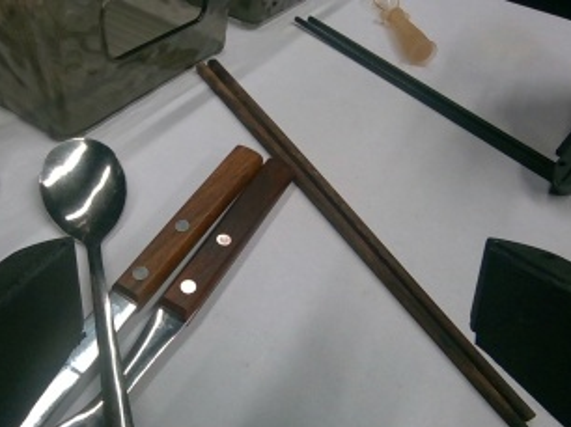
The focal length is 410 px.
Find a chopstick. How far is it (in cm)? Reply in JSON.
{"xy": [495, 390], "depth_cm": 14.6}
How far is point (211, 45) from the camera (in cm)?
27.5
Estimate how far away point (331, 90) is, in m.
0.277
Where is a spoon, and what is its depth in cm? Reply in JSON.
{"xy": [83, 181], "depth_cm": 17.4}
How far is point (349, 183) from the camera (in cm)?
21.5
